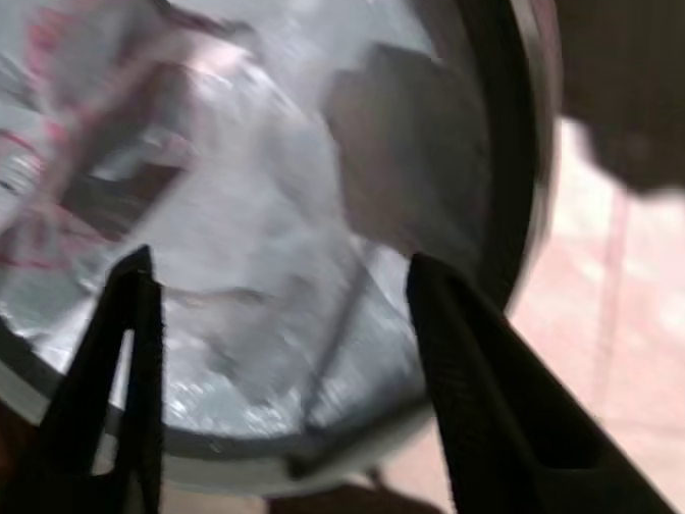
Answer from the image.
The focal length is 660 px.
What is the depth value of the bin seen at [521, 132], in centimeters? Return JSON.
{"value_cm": 18.9}
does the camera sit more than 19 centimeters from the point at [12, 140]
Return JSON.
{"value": true}
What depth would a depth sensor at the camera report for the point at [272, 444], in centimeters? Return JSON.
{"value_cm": 25.1}
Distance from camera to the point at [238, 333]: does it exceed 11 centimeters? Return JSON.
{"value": true}
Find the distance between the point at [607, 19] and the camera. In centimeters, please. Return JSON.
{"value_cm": 40.3}
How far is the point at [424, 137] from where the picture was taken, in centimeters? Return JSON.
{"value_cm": 20.8}
